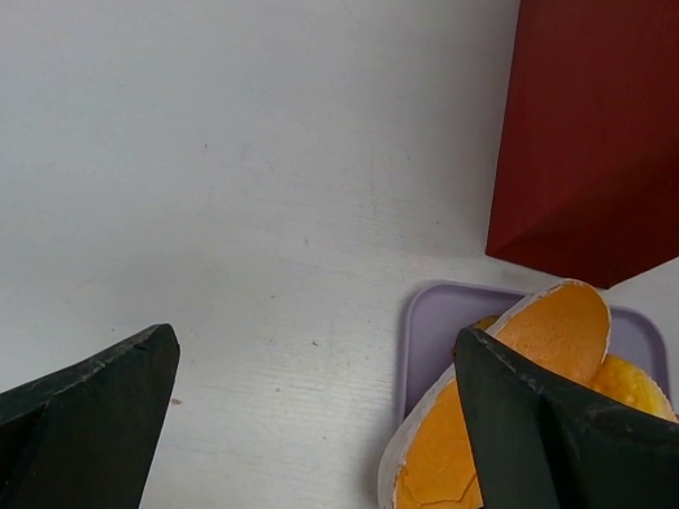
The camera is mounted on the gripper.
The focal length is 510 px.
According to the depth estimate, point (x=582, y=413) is 82 mm from the camera.
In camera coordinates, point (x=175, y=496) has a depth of 327 mm.
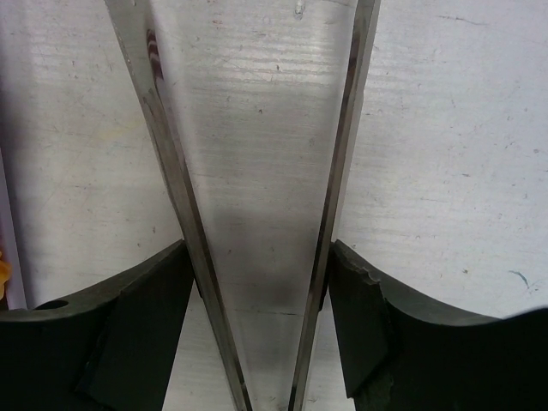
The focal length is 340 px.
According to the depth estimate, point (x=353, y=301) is 104 mm from the camera.
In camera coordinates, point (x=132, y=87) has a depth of 133 mm.
